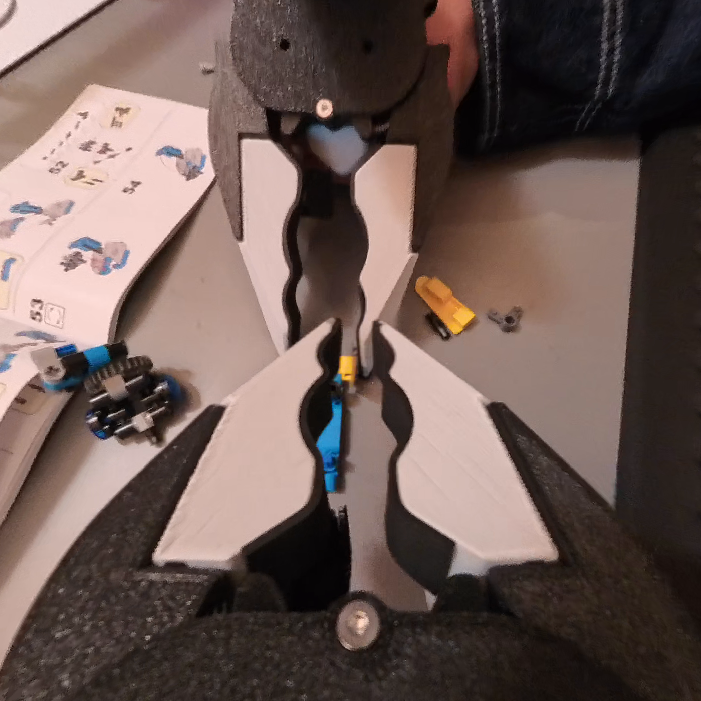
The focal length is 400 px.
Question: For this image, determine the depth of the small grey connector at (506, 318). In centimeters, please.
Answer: 20.7 cm

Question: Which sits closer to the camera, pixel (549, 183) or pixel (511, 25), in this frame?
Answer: pixel (511, 25)

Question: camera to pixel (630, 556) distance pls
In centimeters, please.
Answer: 6.1 cm

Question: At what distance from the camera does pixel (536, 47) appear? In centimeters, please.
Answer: 21.2 cm

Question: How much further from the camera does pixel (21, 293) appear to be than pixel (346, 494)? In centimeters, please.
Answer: 4.0 cm

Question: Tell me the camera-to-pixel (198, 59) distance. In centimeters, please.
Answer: 31.3 cm

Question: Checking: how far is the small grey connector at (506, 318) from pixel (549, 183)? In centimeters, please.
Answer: 10.6 cm

